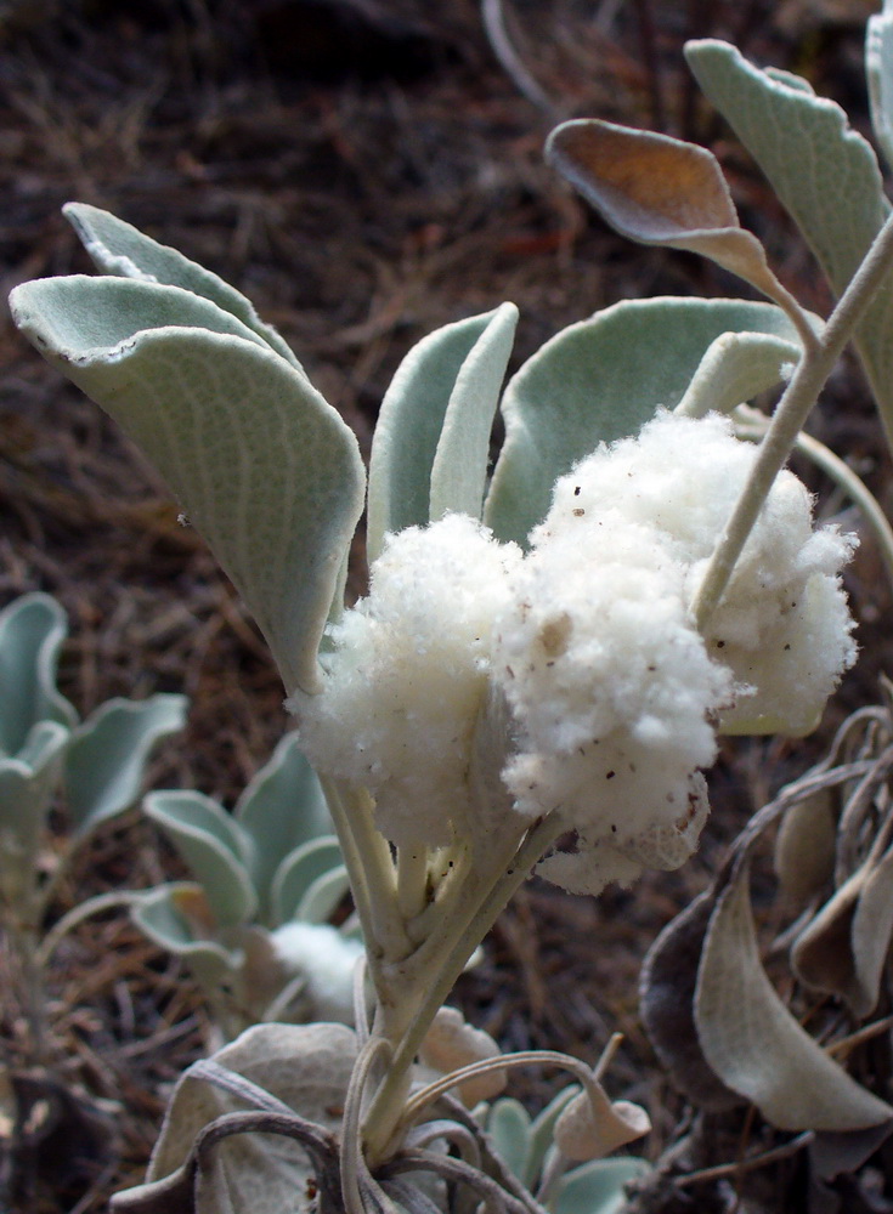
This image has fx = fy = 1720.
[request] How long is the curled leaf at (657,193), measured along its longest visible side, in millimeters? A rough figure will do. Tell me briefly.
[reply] I make the curled leaf at (657,193) about 27mm.
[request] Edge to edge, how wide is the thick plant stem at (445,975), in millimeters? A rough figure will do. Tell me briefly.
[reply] Close to 5mm.
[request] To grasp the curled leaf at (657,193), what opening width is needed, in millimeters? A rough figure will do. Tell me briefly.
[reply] Maybe 12mm.
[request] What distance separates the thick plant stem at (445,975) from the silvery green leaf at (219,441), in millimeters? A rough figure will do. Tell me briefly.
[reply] roughly 67mm
